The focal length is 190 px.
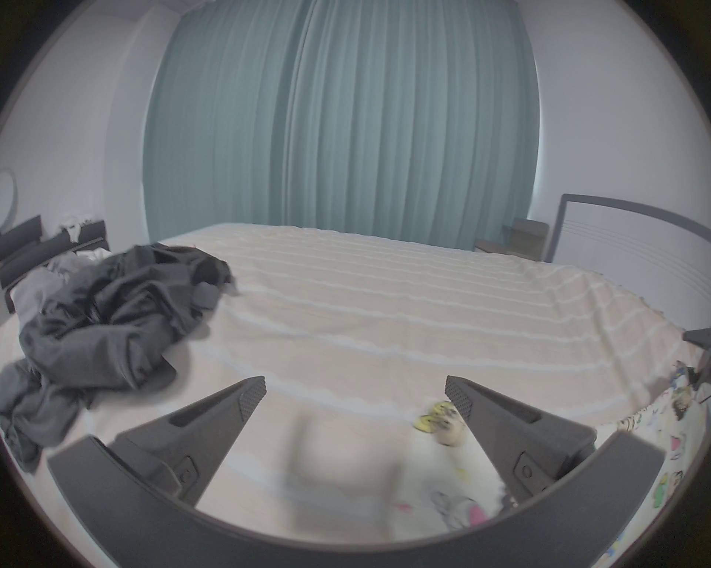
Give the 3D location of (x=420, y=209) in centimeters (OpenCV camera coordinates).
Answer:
(42.4, -47.8, 114.9)

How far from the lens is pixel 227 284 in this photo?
31.8 centimetres

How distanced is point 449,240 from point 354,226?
65.3 cm

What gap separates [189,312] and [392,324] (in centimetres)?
26.5

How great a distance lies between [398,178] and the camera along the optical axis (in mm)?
1084

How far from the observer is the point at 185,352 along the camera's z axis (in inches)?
6.47

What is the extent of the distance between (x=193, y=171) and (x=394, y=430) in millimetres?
1977

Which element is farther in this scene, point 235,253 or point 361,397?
point 235,253

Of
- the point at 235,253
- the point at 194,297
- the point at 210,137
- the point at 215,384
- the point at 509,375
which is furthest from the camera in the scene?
the point at 210,137

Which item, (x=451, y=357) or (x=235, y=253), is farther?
(x=235, y=253)

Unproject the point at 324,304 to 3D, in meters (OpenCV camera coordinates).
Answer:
(-0.048, 0.033, 0.299)

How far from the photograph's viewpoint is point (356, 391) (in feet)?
0.528

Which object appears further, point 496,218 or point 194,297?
point 496,218

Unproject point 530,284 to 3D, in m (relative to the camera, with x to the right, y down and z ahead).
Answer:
(0.555, 0.001, 0.474)

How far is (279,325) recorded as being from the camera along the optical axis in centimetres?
23.8

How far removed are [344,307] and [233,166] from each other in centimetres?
148.3

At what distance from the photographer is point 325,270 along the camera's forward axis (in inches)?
17.35

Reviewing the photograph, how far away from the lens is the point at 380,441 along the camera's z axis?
0.117m

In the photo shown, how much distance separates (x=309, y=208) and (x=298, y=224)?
13.2cm

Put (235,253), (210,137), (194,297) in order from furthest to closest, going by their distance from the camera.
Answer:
(210,137) > (235,253) > (194,297)

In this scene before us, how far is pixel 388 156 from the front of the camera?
103.2 cm

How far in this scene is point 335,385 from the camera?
165mm

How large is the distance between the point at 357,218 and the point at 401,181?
371 millimetres
